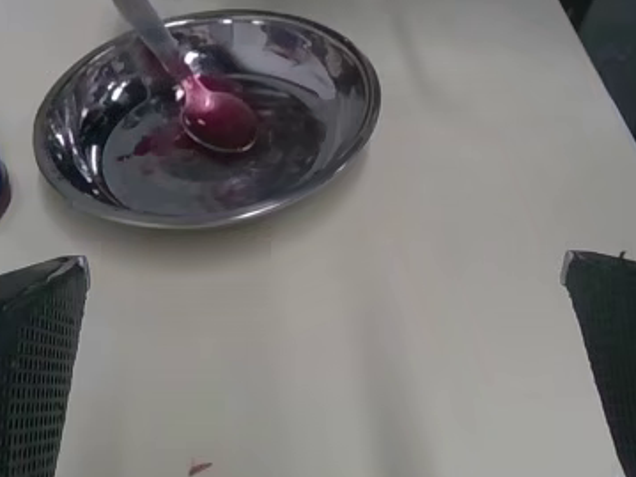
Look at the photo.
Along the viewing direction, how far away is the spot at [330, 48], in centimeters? 29.7cm
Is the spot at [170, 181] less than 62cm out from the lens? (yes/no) yes
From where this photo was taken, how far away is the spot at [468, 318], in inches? 9.2in
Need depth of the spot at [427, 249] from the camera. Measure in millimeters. 254mm
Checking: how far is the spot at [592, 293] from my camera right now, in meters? 0.098m
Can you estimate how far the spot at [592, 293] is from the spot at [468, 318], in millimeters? 136mm
